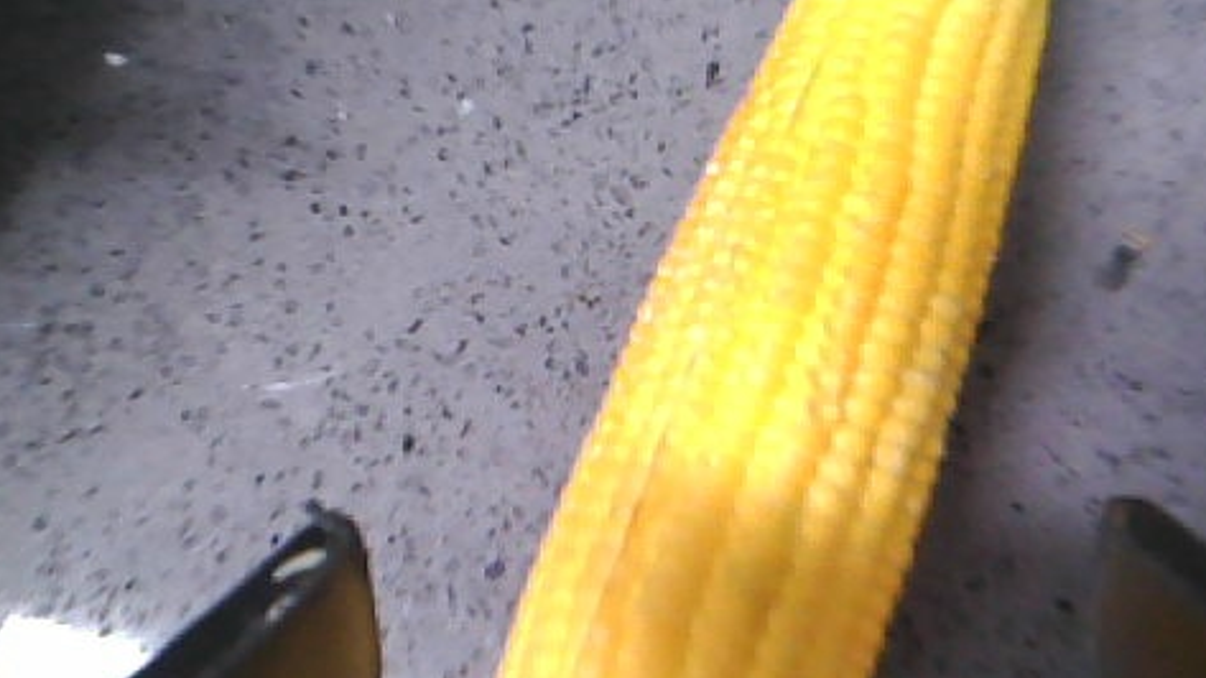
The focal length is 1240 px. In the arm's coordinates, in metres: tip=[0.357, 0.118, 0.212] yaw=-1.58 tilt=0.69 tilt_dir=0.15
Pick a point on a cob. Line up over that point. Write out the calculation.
Cob: at (791, 411)
Where the gripper would land: (779, 616)
Error right in the image ≈ 0.004 m
Error up in the image ≈ 0.026 m
Image right, in the arm's axes = (cos(yaw), sin(yaw)) = (cos(-1.58), sin(-1.58)) = (-0.009, -1.000)
Image up, in the arm's axes = (-sin(yaw), cos(yaw)) = (1.000, -0.009)
Move = error right * image right + error up * image up = 0.004 * (-0.009, -1.000) + 0.026 * (1.000, -0.009) = (0.026, -0.004) m
Target = tip + move = (0.357, 0.118) + (0.026, -0.004) = (0.383, 0.114) m
Distance to move = sqrt(0.026^2 + (-0.004)^2) = 0.026 m
Lined up to begin with (within 0.02 m)? 0.026 >= 0.02, so no
